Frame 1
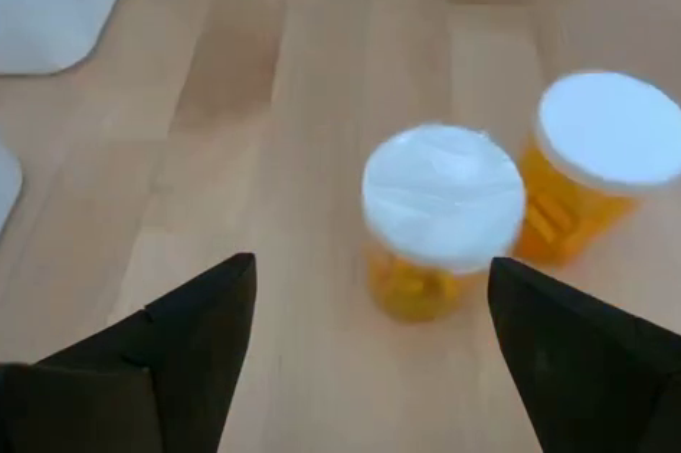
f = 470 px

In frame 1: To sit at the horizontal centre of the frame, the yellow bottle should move left.
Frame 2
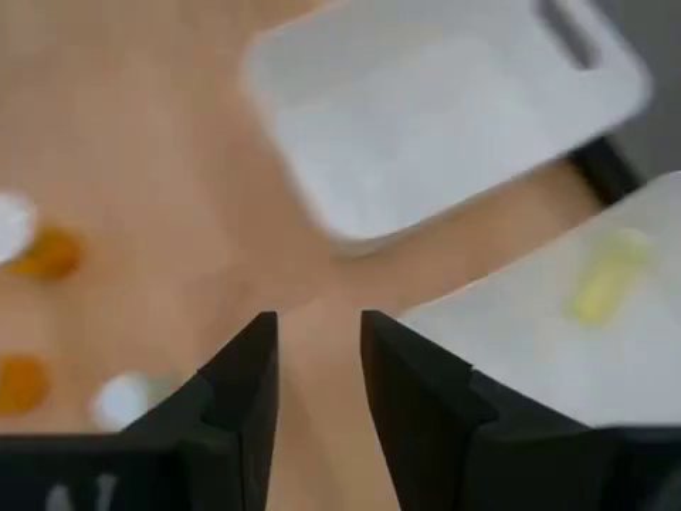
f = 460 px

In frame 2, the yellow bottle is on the right.
